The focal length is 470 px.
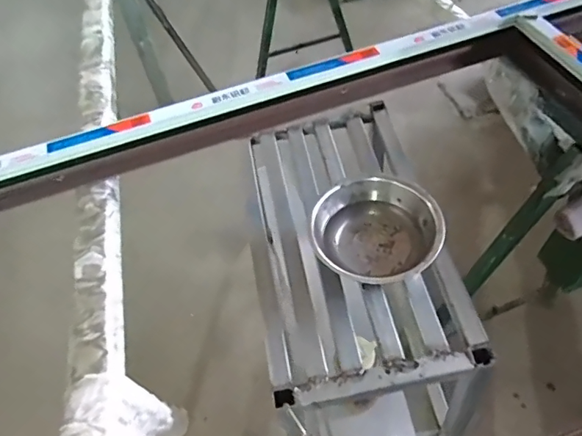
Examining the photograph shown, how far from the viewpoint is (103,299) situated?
0.649m

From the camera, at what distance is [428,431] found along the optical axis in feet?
3.163

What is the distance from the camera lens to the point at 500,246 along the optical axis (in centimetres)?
86.5

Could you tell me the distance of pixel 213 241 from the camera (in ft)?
5.422

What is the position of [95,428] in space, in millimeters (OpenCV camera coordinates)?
(-219, 236, 531)

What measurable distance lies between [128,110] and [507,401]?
1.690 m

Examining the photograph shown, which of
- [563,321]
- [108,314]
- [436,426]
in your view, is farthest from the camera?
[563,321]

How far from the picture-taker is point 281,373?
66.3cm

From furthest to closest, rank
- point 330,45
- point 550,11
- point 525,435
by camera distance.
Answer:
1. point 330,45
2. point 525,435
3. point 550,11

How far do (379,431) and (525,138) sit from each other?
0.651 meters

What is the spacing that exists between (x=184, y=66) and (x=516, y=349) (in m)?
1.546

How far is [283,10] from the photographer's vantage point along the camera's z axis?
2374 millimetres

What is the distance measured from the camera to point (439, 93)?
1.929 meters

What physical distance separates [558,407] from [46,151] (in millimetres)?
1381

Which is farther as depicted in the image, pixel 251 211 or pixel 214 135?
pixel 251 211

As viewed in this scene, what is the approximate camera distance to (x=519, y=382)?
1295mm

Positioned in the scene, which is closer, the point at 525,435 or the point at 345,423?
the point at 345,423

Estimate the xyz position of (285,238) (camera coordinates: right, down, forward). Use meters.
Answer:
(-0.010, 0.036, 0.823)

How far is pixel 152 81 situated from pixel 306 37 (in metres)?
0.911

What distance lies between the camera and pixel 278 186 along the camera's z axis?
0.897 m

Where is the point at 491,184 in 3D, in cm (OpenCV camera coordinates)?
(71.7, -11.9, 169.4)

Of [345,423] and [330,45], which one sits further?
[330,45]

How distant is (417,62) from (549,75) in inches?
8.74
